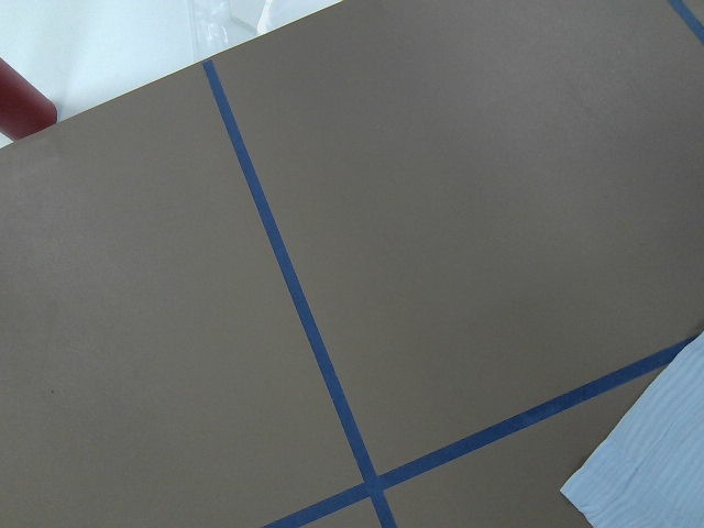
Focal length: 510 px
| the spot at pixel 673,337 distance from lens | 37 cm. |
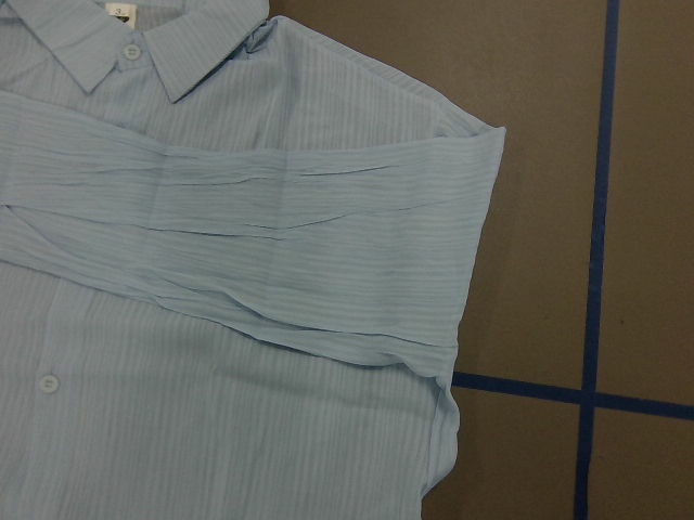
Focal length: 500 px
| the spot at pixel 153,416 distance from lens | 34 cm. |
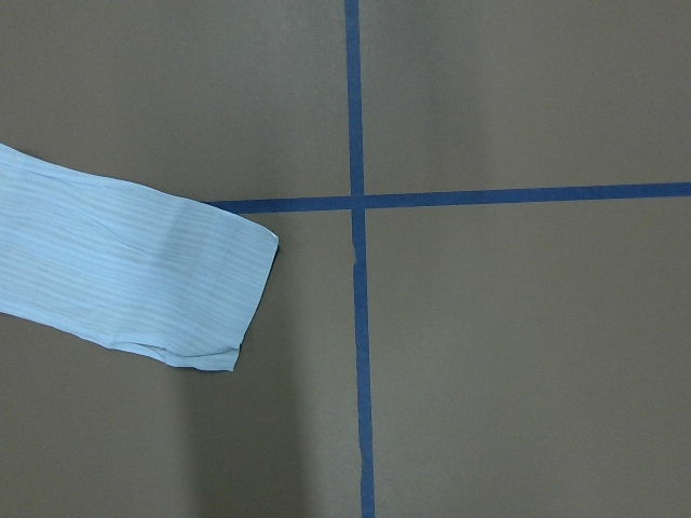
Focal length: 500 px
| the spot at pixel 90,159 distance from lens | 37 cm. |
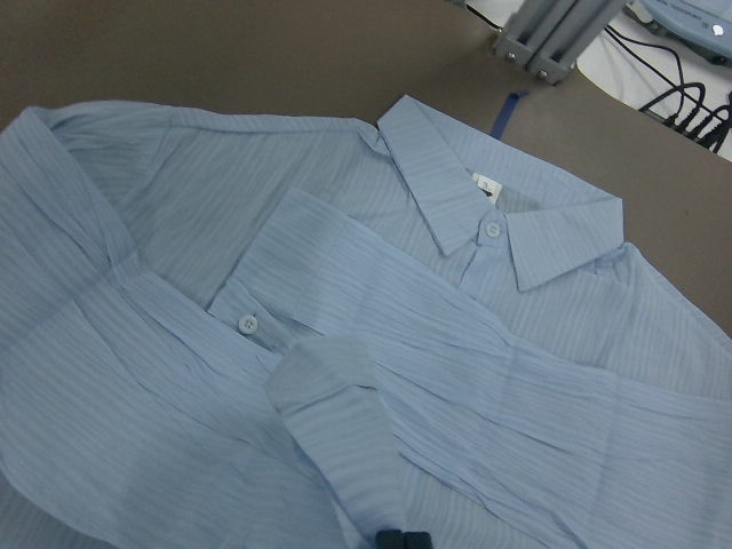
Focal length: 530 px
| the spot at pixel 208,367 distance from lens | 33 cm. |
